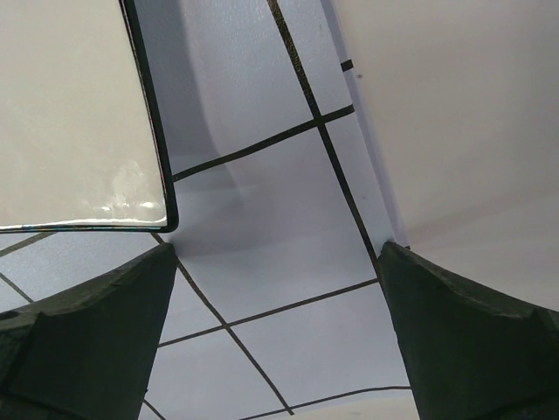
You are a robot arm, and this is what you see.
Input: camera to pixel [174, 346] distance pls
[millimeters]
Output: 190 millimeters.
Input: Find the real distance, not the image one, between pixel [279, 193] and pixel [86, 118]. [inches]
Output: 3.1 inches.
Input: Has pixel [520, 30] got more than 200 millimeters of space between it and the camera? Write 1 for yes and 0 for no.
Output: 0
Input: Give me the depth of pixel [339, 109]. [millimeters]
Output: 120 millimeters.
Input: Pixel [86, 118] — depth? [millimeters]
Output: 130 millimeters.
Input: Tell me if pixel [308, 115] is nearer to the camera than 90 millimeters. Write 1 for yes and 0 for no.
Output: 0
